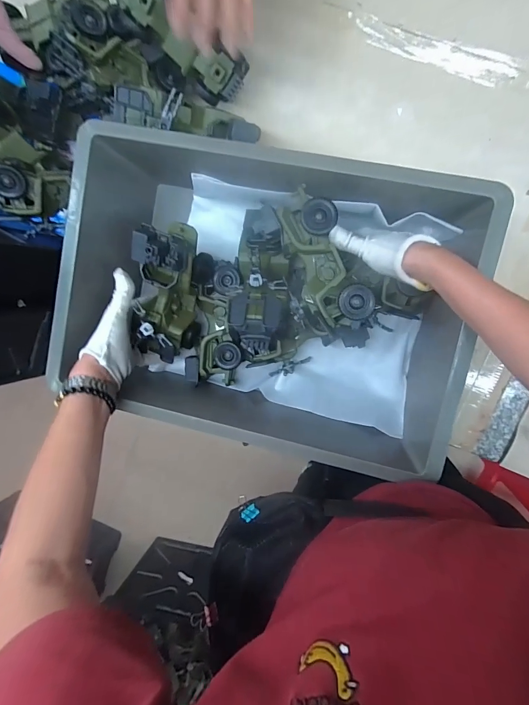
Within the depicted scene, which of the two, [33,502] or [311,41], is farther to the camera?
[311,41]

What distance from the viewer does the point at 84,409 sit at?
0.394m

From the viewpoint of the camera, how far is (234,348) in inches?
20.53

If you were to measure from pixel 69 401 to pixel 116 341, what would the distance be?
0.302 feet

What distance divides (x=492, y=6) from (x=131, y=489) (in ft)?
5.863

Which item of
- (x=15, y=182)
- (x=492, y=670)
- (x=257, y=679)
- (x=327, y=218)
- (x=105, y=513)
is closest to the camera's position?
(x=492, y=670)

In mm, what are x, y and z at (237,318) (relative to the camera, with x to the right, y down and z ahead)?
(-33, -45, 438)

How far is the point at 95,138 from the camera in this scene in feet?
1.402

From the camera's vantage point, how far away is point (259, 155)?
42.7 centimetres

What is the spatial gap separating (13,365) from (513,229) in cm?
124.7

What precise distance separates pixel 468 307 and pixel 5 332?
1.106m

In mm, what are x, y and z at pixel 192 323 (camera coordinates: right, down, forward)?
(-108, -47, 522)

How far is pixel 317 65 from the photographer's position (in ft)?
1.719

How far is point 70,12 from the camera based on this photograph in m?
0.436

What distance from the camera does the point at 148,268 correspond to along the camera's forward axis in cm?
47.0

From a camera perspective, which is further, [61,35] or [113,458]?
[113,458]

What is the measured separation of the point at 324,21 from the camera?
1.666 ft

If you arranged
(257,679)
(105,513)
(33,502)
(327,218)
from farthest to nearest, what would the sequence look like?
(105,513) → (327,218) → (33,502) → (257,679)

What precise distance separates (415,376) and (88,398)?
1.466ft

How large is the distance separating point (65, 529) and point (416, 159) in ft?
2.154

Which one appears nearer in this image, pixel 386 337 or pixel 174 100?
pixel 174 100

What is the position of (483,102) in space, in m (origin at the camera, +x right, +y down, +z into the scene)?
(0.335, -0.382, 0.480)

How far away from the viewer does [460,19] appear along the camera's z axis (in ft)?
1.555
